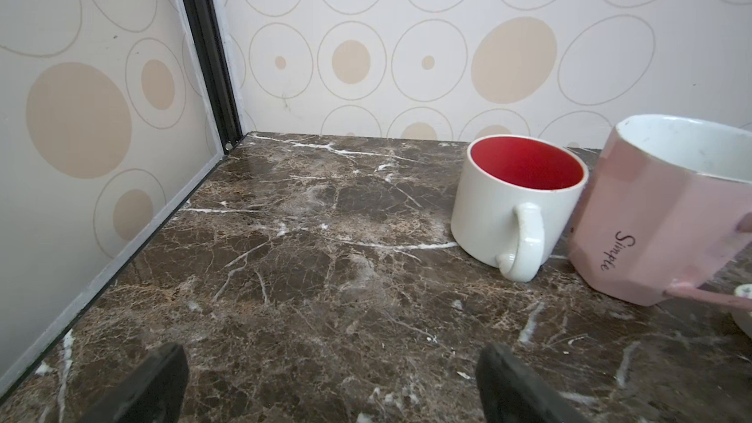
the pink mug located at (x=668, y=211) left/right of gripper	right
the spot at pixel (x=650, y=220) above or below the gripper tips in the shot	above
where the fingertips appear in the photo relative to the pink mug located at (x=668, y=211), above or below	below
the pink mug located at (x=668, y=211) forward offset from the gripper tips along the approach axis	8.2 cm
